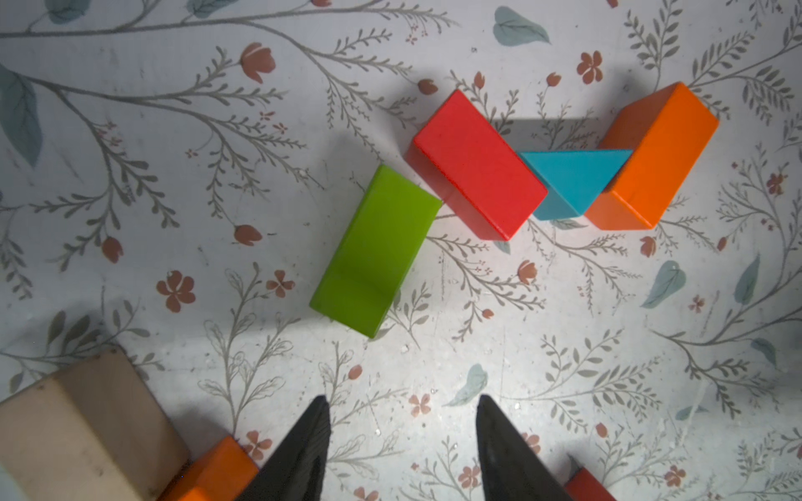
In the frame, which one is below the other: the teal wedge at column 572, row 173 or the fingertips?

the fingertips

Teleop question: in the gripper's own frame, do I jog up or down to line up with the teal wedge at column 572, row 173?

up

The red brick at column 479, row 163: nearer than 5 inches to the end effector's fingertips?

yes

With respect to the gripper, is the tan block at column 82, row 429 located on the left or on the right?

left

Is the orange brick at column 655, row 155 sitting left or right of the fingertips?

right

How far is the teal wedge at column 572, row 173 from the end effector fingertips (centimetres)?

11.4 centimetres

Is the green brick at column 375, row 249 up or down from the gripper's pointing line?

up

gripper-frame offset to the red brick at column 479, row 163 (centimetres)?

right by 3.3 centimetres / up by 6.5 centimetres / forward by 5.8 centimetres

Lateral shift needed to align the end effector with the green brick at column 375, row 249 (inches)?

left by 0.4 inches

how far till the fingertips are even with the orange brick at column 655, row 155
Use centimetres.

7.1 centimetres

